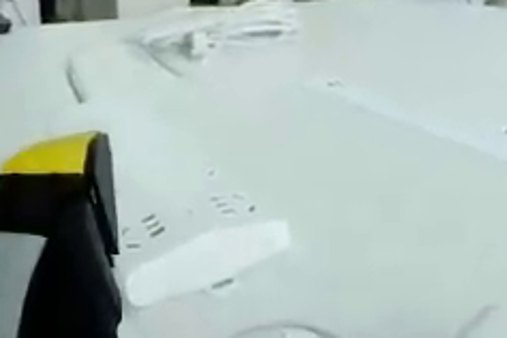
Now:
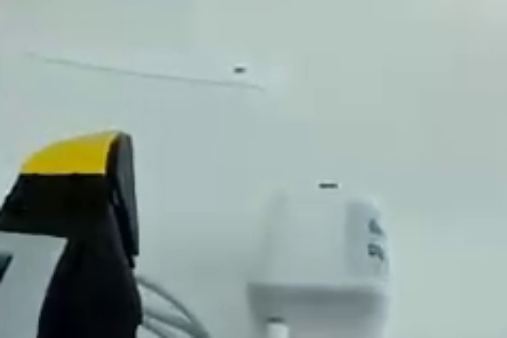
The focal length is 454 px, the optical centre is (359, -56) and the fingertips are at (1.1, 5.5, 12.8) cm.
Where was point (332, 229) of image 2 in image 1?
out of view
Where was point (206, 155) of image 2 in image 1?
[461, 233]
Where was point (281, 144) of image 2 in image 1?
out of view
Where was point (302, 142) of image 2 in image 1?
out of view
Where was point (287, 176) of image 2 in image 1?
out of view
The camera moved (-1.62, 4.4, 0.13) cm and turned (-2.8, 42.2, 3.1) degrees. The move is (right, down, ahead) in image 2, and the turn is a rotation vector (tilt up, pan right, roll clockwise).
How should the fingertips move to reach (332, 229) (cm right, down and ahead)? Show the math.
In image 1: out of view, so can't triangulate
Depth ≈ 10.7 cm
Right of the camera ≈ -0.7 cm
Down from the camera ≈ 7.9 cm
From the fingertips = (right, down, depth) - fingertips = (-0.7, 7.9, 10.7) - (1.1, 5.5, 12.8) = (-1.8, 2.4, -2.1) cm
Between the fingers? no
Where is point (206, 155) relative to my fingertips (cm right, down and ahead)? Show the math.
In image 1: (461, 233)
Lens distortion: too large to triangulate
Depth ≈ 20.1 cm
Right of the camera ≈ -7.7 cm
Down from the camera ≈ 10.6 cm
From the fingertips = (right, down, depth) - fingertips = (-7.7, 10.6, 20.1) - (1.1, 5.5, 12.8) = (-8.8, 5.1, 7.3) cm
Between the fingers? no
